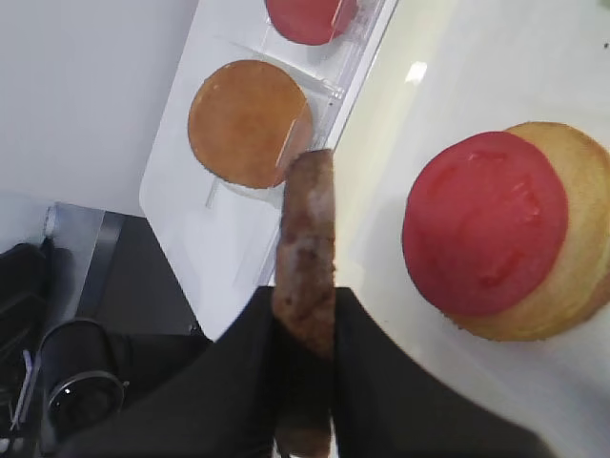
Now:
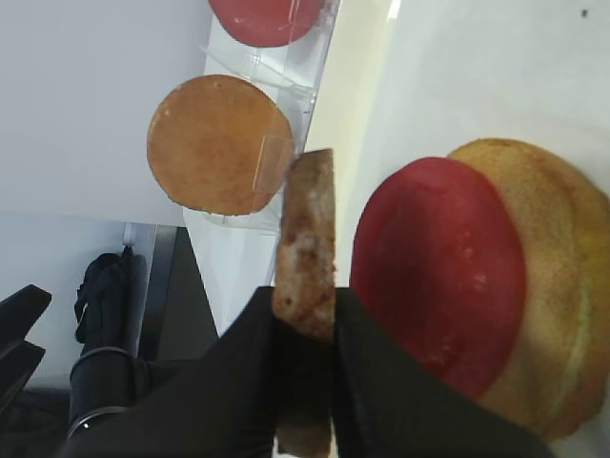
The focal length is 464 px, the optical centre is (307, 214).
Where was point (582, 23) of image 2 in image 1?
[603, 52]
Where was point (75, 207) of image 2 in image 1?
[24, 184]
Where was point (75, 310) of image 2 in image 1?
out of view
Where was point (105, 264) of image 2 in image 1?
[23, 253]
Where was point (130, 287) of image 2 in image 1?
[51, 280]
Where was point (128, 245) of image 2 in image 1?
[49, 237]
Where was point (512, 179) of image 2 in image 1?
[559, 146]
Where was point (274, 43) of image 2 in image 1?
[311, 41]
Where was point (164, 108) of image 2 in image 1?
[212, 83]
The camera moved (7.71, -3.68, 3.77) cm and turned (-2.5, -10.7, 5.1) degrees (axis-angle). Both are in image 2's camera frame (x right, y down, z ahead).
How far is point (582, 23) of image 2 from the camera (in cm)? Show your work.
Match in image 1: (603, 52)
Lens distortion: small
Without the rotation = (603, 52) rotated by (2.5, 10.7, -5.1) degrees = (730, -33)
Disparity in x = 730 − 582 = 148 px
Pixels from centre = 730 − 307 = 423 px
Depth = (focal length × move right − pixels from centre × move ahead) / disparity = (464 × 7.71 − 423 × 3.77) / 148 = (3577.44 − 1594.71) / 148 = 1982.73 / 148 = 13.4 cm
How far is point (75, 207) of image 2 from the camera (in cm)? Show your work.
Match in image 1: (24, 184)
Lens distortion: small
Without the rotation = (24, 184) rotated by (2.5, 10.7, -5.1) degrees = (129, 187)
Disparity in x = 129 − 75 = 54 px
Pixels from centre = 129 − 307 = -178 px
Depth = (focal length × move right − pixels from centre × move ahead) / disparity = (464 × 7.71 − (-178) × 3.77) / 54 = (3577.44 − (-671.06)) / 54 = 4248.5 / 54 = 78.7 cm
